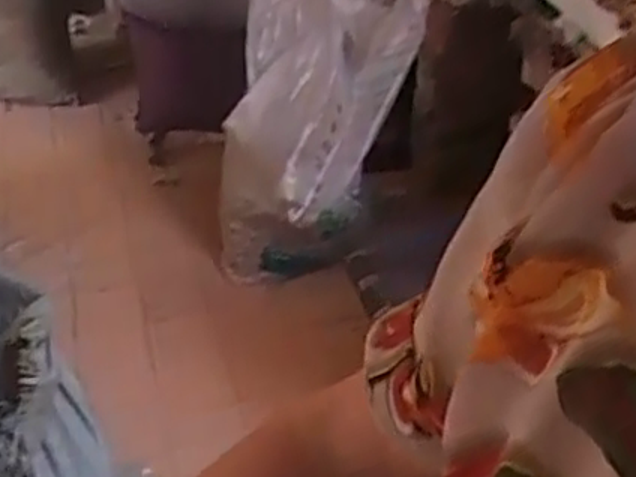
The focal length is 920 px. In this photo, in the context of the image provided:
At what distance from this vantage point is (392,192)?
1.90 m

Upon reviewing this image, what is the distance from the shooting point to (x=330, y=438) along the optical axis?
15.38 inches

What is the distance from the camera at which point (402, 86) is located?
1.67m

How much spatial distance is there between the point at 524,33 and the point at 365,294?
2.090 feet

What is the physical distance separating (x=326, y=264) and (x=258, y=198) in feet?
0.56

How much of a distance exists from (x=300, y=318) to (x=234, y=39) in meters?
0.79

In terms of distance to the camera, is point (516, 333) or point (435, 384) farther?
point (435, 384)

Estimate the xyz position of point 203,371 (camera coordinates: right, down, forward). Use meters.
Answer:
(-0.191, 0.220, 1.520)

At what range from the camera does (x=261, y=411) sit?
1.51 metres

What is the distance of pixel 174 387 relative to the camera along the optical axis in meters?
1.49

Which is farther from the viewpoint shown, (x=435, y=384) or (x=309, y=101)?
(x=309, y=101)

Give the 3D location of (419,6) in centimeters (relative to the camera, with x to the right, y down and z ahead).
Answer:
(17.9, -40.9, 162.4)

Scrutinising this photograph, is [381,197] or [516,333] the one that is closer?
[516,333]

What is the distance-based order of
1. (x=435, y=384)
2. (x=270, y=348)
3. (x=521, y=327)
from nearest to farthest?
(x=521, y=327)
(x=435, y=384)
(x=270, y=348)

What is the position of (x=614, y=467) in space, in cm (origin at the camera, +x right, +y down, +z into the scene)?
(7.7, 6.0, 24.2)

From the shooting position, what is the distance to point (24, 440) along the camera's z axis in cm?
81.3

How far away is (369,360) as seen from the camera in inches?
14.18

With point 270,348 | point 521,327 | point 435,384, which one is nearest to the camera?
point 521,327

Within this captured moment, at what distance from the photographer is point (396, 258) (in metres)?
1.21

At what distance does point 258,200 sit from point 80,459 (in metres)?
0.77

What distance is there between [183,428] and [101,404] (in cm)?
13.4

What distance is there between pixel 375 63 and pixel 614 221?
4.618 ft

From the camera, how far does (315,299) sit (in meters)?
1.63
